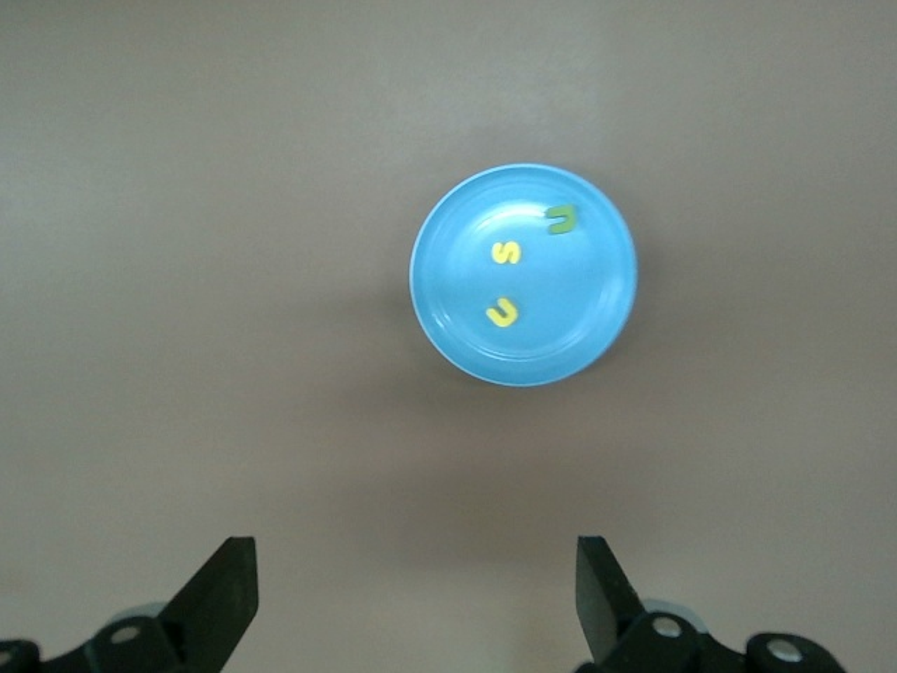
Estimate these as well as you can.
Is the gap between the fingertips and the blue plate @ [524, 265] smaller than 20 centimetres? Return a boolean.
false
